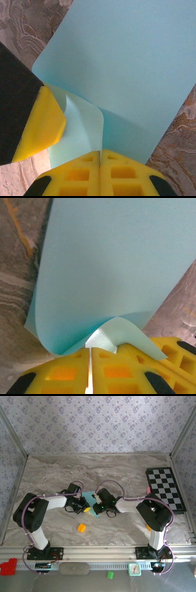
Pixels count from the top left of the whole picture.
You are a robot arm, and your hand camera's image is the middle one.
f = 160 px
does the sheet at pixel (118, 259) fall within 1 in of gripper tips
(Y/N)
N.

